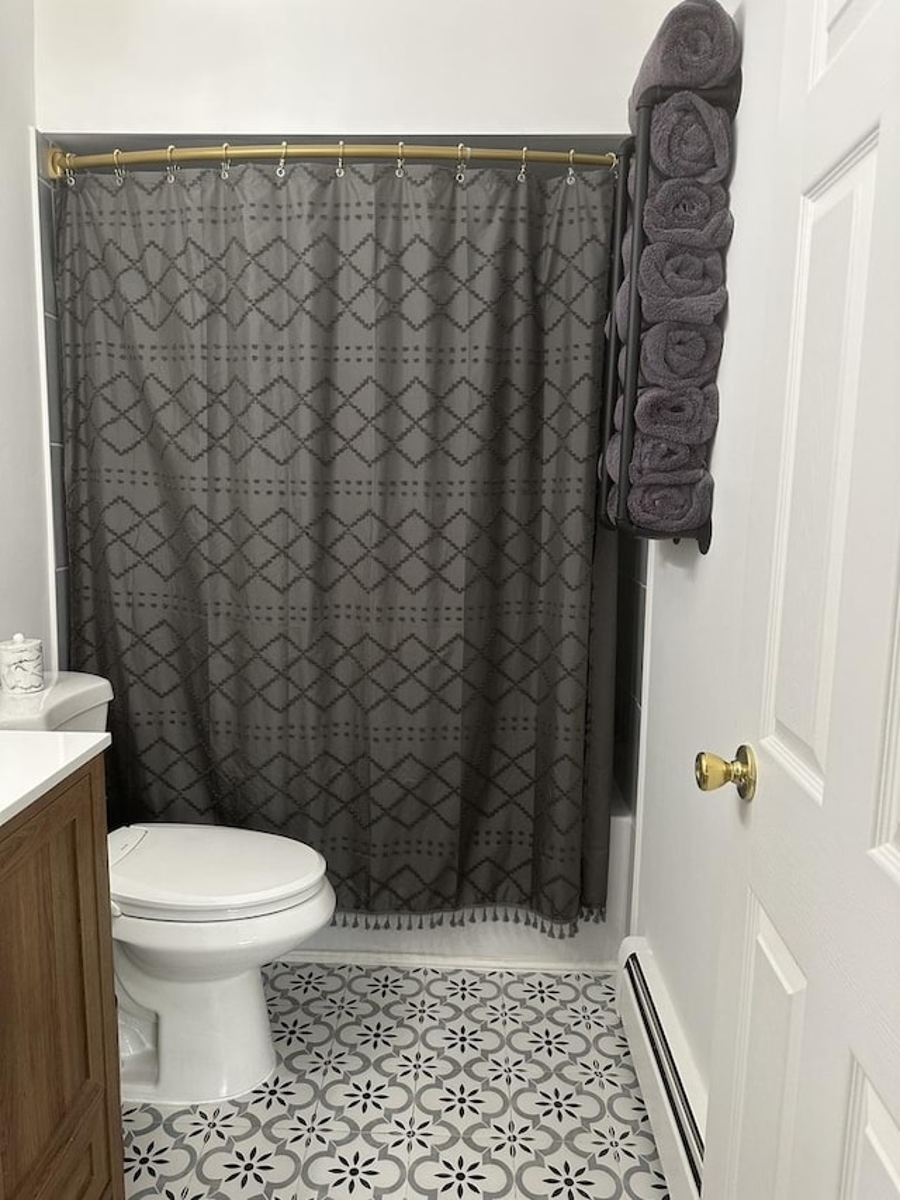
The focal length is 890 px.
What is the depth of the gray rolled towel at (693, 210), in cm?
154.8
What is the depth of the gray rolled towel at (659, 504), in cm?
163.2
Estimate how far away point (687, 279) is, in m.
1.57
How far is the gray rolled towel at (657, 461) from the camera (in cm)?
163.0
